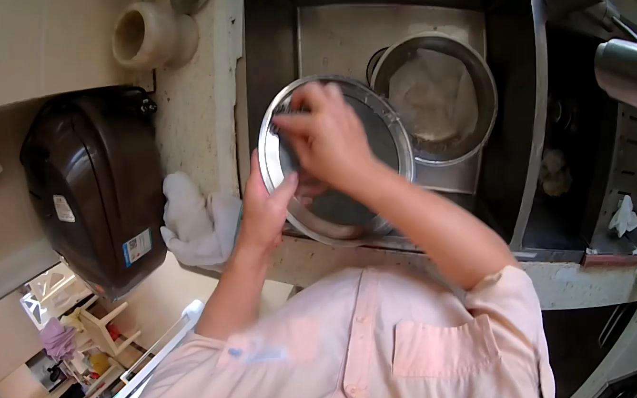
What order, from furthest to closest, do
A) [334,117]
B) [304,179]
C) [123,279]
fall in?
[123,279] → [304,179] → [334,117]

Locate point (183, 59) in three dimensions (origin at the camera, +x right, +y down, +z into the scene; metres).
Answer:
(-0.203, -0.215, 0.379)

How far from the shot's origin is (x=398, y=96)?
1.665ft

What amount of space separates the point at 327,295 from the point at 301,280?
0.486ft

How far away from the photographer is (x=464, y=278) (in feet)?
0.961

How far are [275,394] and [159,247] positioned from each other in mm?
359

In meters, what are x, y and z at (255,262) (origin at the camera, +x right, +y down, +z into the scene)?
(-0.072, 0.074, 0.329)

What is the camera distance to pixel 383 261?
1.376 ft

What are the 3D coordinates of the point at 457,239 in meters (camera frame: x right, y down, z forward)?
(0.148, 0.043, 0.282)

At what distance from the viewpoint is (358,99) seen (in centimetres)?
40.2

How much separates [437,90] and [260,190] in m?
0.385

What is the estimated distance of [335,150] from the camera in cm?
29.3

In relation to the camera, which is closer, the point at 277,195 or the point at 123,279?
the point at 277,195

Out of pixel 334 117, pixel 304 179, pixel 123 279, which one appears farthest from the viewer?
pixel 123 279

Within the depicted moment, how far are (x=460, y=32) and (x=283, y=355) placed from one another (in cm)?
69.2

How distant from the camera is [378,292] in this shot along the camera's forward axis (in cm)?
32.7

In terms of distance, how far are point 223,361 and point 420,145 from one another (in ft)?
1.547

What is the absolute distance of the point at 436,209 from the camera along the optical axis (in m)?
0.288

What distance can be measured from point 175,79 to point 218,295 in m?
0.347

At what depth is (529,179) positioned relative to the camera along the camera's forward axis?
1.083 feet

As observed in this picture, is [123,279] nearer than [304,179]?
No

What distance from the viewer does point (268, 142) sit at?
1.104 feet
